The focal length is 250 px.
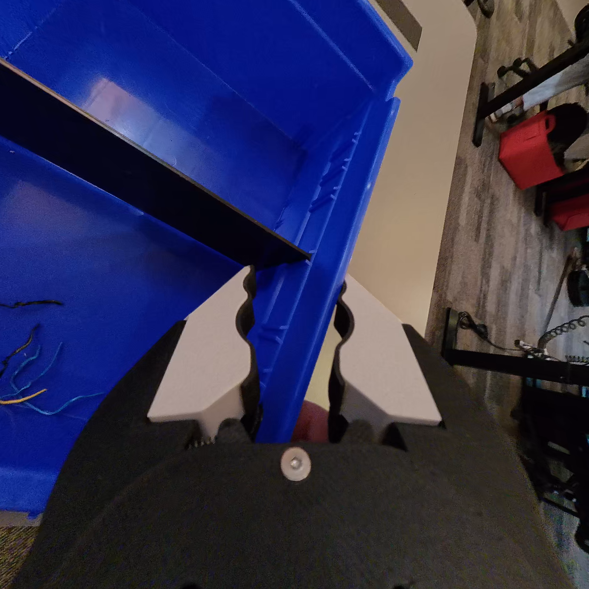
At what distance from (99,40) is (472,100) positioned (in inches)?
99.92

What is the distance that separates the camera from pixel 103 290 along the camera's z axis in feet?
0.51

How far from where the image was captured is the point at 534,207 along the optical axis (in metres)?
2.23

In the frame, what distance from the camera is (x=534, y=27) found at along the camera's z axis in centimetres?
254.4

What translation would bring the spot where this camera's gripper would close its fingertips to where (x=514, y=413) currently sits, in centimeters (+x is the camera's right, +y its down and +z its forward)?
(156.0, 85.3, 159.6)

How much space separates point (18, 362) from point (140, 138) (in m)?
0.16

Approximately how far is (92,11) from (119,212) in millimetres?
134

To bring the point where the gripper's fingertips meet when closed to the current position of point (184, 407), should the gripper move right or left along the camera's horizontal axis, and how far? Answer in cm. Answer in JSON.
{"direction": "left", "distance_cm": 2.9}

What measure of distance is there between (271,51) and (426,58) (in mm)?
314

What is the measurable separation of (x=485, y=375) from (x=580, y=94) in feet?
12.54

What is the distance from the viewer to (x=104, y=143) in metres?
0.11

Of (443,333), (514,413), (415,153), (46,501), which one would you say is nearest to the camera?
(46,501)

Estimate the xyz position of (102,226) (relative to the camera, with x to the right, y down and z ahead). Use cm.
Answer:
(-12.3, -4.4, 15.8)

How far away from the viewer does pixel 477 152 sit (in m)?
1.80

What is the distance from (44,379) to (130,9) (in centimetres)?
25.3

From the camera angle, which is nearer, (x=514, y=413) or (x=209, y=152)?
(x=209, y=152)

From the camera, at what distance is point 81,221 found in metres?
0.15

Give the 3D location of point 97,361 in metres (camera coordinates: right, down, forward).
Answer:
(-0.122, 0.041, 0.152)

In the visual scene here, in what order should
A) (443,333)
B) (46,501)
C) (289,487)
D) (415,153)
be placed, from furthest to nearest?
1. (443,333)
2. (415,153)
3. (46,501)
4. (289,487)

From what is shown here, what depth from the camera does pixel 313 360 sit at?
11.0cm

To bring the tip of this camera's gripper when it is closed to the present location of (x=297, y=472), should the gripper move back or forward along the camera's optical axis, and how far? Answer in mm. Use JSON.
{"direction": "back", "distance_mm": 102}

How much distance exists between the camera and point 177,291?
0.576 feet

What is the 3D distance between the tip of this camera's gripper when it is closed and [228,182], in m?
0.10

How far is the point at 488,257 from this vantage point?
69.77 inches

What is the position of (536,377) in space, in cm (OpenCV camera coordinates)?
(103.0, 35.4, 105.4)

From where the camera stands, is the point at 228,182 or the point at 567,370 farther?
the point at 567,370

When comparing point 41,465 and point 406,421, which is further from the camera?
point 41,465
